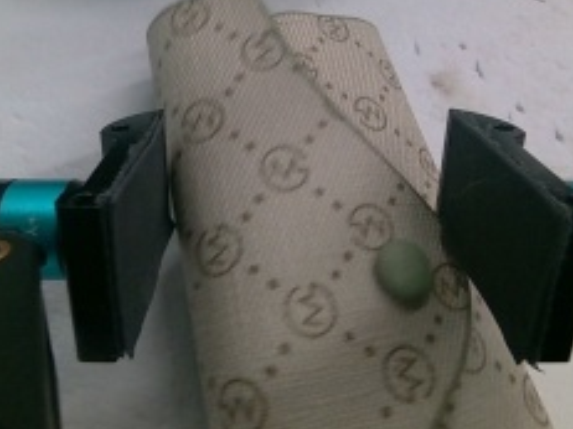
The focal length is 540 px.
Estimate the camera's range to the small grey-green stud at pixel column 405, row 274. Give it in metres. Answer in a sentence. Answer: From where the picture was taken, the small grey-green stud at pixel column 405, row 274 is about 0.088 metres away.
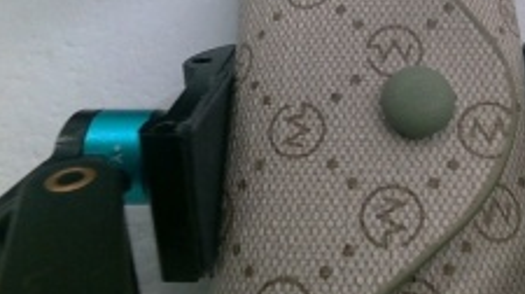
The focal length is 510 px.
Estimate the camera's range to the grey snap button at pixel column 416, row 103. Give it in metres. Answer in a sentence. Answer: From where the picture was taken, the grey snap button at pixel column 416, row 103 is about 0.074 metres away.
